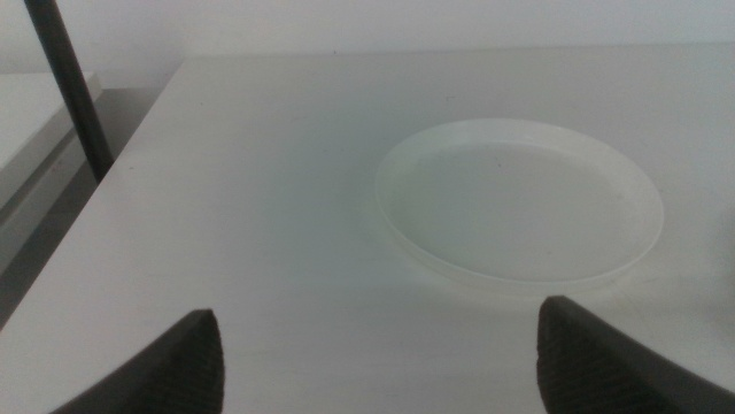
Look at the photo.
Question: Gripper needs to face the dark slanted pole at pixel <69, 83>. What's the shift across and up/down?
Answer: Left by 221 mm / up by 20 mm

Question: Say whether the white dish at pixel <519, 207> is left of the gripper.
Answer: No

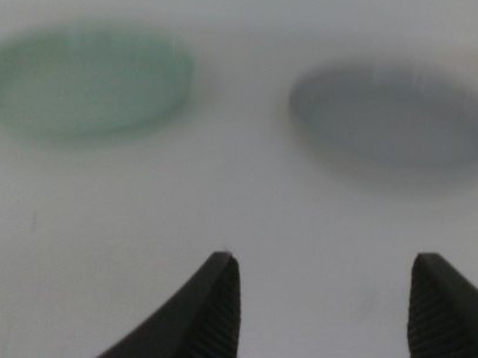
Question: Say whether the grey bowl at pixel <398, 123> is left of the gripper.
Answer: No

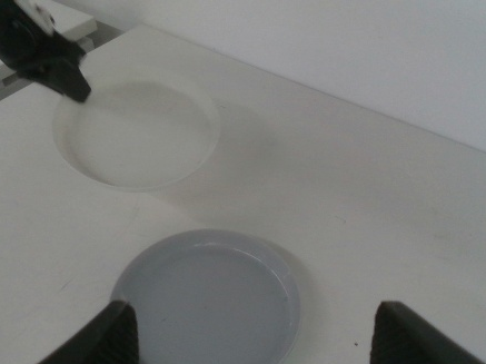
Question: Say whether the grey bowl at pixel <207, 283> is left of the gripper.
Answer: Yes

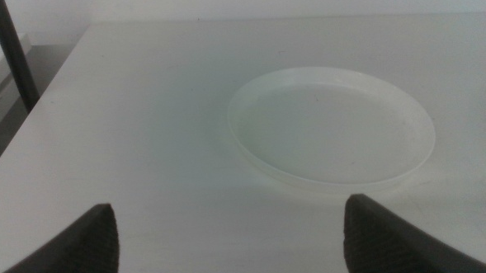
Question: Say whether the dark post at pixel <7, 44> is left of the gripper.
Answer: Yes

